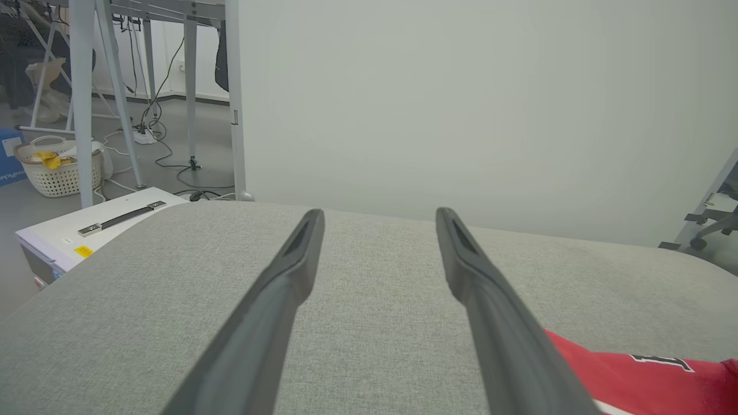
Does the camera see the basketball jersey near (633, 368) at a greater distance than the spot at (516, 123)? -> No
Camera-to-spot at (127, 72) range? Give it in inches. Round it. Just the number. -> 72
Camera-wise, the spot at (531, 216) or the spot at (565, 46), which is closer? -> spot at (565, 46)
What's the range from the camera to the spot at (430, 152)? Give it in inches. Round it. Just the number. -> 24
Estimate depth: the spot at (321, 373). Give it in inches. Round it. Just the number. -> 8
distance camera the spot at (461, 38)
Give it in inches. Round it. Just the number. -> 21
